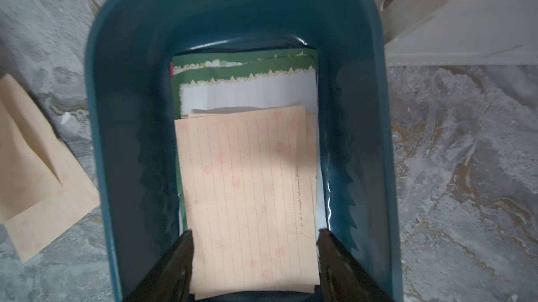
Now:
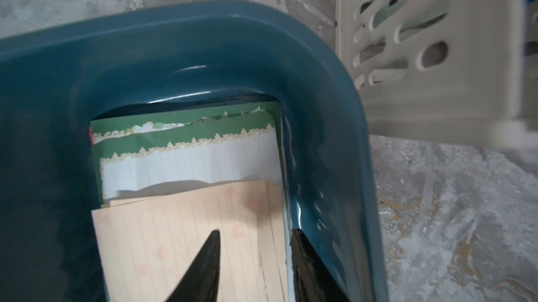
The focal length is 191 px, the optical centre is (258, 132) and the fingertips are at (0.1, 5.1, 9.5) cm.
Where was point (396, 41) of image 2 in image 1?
out of view
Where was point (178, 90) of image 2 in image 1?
[239, 33]
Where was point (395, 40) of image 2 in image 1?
out of view
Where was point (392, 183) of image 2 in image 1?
[400, 110]
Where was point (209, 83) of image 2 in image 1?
[263, 29]
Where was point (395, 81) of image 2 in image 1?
out of view
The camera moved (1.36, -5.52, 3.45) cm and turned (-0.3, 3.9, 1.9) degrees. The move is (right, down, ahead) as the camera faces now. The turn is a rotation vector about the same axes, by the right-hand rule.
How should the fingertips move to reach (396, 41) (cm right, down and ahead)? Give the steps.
Match in image 1: out of view, so can't triangulate
Depth by eye ≈ 7.8 cm
Right of the camera ≈ 5.7 cm
Down from the camera ≈ -3.5 cm
From the fingertips = (right, down, depth) − fingertips = (5.7, -3.5, 7.8) − (0.1, 5.1, 9.5) = (5.6, -8.6, -1.7) cm
Would closing now pinch that exact spot? no
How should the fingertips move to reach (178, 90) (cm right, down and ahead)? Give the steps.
Match in image 1: (239, 33)
Lens distortion: small, but non-square pixels can throw off triangulation
Depth by eye ≈ 12.1 cm
Right of the camera ≈ -5.1 cm
Down from the camera ≈ -2.5 cm
From the fingertips = (right, down, depth) − fingertips = (-5.1, -2.5, 12.1) − (0.1, 5.1, 9.5) = (-5.2, -7.6, 2.6) cm
Would closing now pinch that exact spot? no
